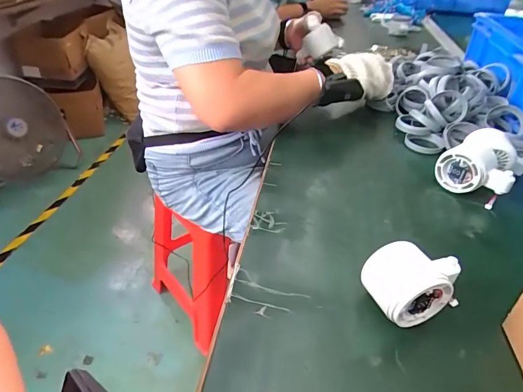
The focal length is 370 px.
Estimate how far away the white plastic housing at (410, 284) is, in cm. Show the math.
Opposite edges: (360, 273), (459, 273)
Physical size ~ 8.8 cm
Apparent size = 459 - 360 = 99 px
Distance from the camera = focal length * physical size / apparent size = 370 * 8.8 / 99 = 32.9 cm
